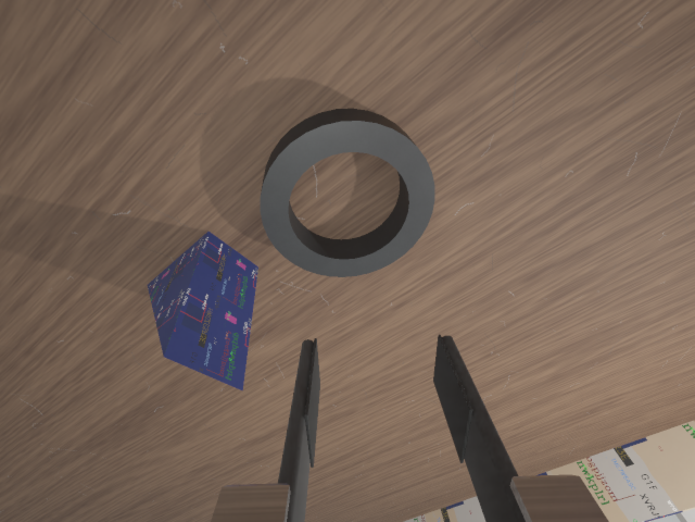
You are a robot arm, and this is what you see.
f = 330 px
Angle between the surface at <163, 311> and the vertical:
0 deg
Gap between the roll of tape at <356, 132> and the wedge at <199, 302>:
3.5 cm
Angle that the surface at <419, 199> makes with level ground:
0 deg
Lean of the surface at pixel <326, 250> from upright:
1 deg
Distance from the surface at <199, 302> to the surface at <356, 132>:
12.8 cm
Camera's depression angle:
50 deg
